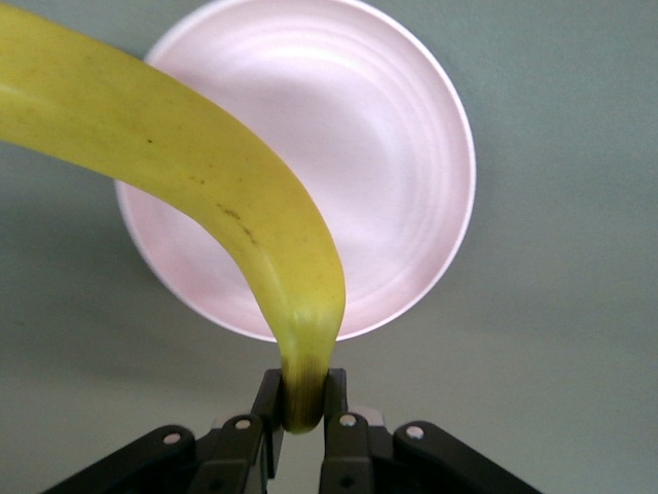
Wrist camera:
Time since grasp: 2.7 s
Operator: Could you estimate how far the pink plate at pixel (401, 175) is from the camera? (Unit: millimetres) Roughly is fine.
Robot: 229 mm
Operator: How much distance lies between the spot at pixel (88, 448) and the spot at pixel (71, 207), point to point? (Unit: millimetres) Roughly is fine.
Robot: 211 mm
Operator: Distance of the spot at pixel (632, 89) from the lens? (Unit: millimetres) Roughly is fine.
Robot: 219 mm
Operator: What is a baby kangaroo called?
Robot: A baby kangaroo is called a joey.
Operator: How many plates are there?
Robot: There is one plate.
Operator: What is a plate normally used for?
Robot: A plate is normally used for serving or holding food.
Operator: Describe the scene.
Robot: A black gripper holds a yellow banana by one end. Beneath the banana is an empty, round, pale pink plate on a plain grey-green surface.
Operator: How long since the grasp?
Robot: It has been 2.7 seconds since the grasp.
